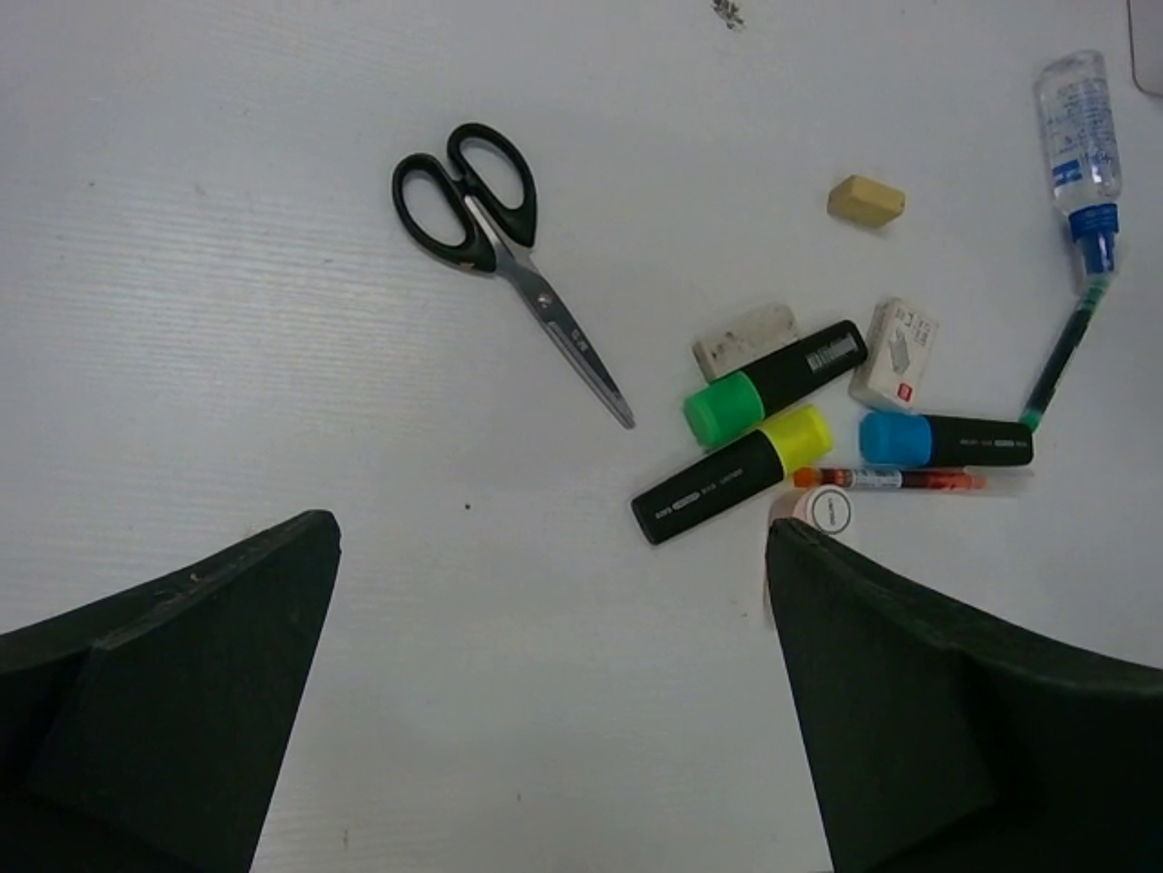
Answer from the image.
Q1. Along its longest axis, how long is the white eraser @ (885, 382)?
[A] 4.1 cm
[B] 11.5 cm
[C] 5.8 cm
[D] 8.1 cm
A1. [C]

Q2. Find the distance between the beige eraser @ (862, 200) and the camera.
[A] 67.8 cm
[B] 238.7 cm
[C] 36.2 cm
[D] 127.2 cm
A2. [C]

